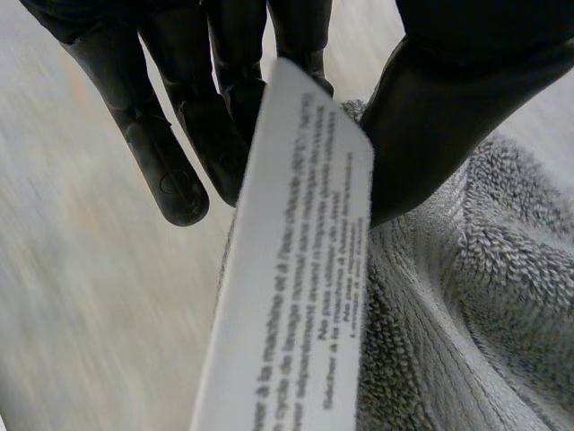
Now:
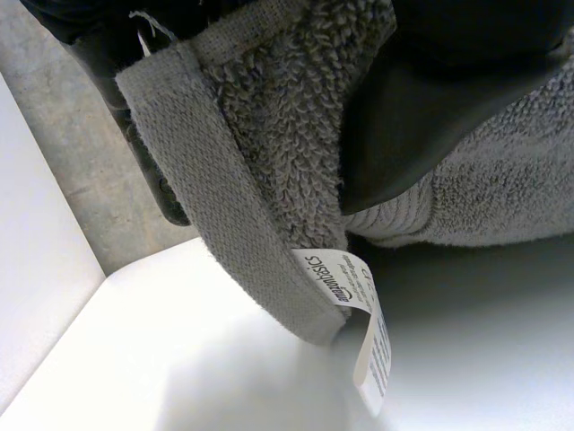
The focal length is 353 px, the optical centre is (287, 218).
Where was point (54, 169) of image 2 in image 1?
out of view
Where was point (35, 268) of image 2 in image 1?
out of view
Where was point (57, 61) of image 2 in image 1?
[42, 317]
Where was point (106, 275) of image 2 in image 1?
out of view
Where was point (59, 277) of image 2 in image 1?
out of view
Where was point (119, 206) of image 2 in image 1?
out of view
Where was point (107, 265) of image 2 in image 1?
out of view
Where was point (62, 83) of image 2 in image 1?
[43, 340]
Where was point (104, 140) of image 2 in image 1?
[85, 399]
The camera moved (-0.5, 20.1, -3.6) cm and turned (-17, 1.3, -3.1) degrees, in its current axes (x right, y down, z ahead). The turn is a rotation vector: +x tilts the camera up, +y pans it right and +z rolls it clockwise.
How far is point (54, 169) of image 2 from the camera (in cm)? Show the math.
Match in image 1: out of view, so can't triangulate
Estimated depth ≈ 53.4 cm
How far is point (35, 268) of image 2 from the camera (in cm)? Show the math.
Match in image 1: out of view, so can't triangulate
Estimated depth ≈ 40.8 cm
